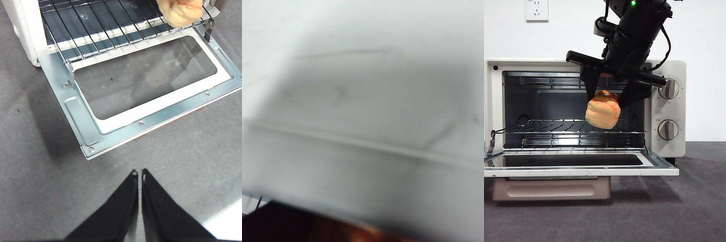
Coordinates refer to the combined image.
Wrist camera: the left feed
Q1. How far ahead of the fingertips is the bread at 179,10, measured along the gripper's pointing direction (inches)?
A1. Approximately 8.9 in.

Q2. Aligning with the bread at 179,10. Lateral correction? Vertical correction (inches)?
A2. 2.1 in right, then 4.1 in up.

